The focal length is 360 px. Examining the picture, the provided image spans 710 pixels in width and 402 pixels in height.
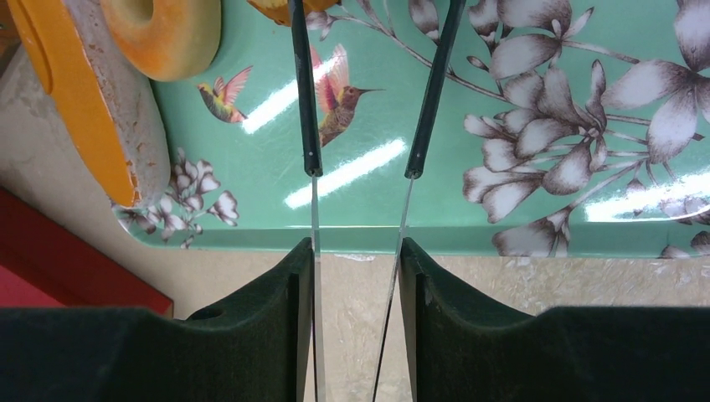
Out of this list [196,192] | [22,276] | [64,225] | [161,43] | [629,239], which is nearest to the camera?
[629,239]

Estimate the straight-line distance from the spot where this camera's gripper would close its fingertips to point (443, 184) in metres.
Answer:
0.082

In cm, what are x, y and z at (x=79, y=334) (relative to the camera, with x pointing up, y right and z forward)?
(-1.2, -2.6, 3.3)

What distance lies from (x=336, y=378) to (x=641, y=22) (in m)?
0.304

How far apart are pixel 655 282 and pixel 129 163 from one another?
0.332m

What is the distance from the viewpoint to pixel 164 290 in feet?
1.199

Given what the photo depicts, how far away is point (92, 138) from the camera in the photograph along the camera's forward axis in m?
0.261

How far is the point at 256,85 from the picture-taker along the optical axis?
239mm

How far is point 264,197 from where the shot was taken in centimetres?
26.7

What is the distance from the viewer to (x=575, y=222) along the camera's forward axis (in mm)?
187

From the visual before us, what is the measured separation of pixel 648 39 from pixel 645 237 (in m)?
0.089

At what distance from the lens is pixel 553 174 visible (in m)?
0.184

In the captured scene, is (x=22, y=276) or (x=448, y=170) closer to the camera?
(x=448, y=170)

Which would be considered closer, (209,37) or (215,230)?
(209,37)

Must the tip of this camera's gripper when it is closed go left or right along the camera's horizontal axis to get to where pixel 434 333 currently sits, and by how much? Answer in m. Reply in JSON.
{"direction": "right", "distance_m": 0.017}

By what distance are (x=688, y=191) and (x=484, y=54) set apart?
0.113 metres

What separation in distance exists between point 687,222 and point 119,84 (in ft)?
1.112

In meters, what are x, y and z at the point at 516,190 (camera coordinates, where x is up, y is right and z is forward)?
(0.008, 0.083, 0.194)

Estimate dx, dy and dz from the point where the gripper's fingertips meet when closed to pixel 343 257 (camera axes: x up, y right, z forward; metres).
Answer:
(-0.021, -0.011, 0.110)

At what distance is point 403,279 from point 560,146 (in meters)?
0.115

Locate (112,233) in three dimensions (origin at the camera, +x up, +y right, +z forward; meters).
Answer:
(-0.028, -0.259, 0.372)

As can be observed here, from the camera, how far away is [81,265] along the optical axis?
0.366 metres

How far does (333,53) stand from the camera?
8.28 inches

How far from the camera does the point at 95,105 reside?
9.60 inches

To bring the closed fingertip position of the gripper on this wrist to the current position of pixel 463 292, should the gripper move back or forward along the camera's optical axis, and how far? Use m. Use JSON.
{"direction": "back", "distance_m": 0.062}

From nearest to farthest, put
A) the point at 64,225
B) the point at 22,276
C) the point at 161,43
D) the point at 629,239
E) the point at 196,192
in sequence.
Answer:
1. the point at 629,239
2. the point at 161,43
3. the point at 196,192
4. the point at 22,276
5. the point at 64,225

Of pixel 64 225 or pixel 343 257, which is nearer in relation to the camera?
pixel 343 257
